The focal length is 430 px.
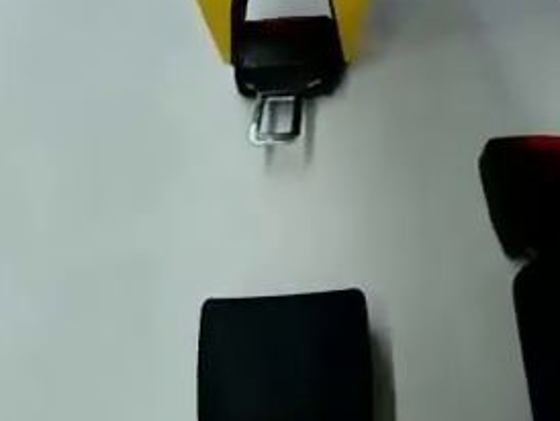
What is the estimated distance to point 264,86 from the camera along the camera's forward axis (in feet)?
0.651

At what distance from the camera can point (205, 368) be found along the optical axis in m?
0.106

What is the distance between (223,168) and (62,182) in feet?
0.287

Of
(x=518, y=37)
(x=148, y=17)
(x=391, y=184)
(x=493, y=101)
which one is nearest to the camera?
(x=391, y=184)

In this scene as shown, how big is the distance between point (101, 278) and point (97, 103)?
0.118 m

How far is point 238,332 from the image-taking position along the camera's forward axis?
0.358ft

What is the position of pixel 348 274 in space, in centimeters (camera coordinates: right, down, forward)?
(2.5, 2.3, 15.2)

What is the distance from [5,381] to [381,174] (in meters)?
0.182

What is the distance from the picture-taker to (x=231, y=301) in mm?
115

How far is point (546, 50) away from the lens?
0.697ft

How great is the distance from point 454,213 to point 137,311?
0.129 m

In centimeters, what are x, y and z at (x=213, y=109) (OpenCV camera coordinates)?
(-3.3, -5.1, 21.2)

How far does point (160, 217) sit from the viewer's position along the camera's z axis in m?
0.179

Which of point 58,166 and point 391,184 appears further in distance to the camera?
point 58,166

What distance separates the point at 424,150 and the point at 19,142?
0.746ft

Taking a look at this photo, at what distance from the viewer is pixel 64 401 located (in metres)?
0.139

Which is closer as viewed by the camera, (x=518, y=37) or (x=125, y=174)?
(x=125, y=174)

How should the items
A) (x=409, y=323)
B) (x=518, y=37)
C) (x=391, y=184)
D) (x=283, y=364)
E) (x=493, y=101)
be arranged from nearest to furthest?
(x=283, y=364), (x=409, y=323), (x=391, y=184), (x=493, y=101), (x=518, y=37)

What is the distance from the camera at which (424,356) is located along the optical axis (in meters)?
0.132

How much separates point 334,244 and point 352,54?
100 mm

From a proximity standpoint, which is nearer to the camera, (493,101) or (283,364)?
(283,364)

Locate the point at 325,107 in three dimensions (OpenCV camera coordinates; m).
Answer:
(0.021, -0.049, 0.201)

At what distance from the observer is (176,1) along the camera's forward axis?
29.3 centimetres
